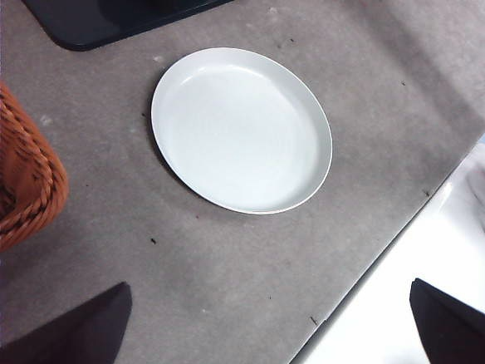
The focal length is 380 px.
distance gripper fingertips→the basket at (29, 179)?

0.214 m

